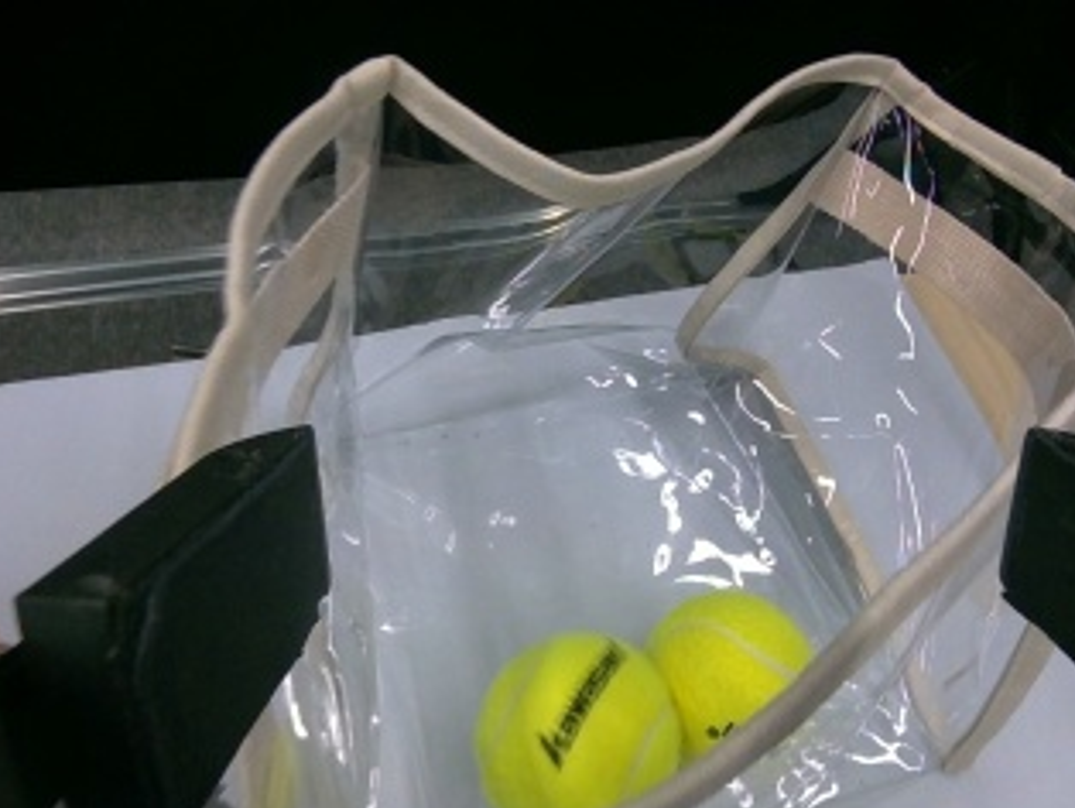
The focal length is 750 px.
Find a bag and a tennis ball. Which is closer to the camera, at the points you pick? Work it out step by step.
Bag: pixel (669, 374), depth: about 39.2 cm
Tennis ball: pixel (580, 734), depth: about 22.1 cm
Depths: 22.1 < 39.2
Answer: tennis ball
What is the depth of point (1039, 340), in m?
0.268
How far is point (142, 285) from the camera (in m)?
1.184
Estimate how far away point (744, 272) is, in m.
0.331
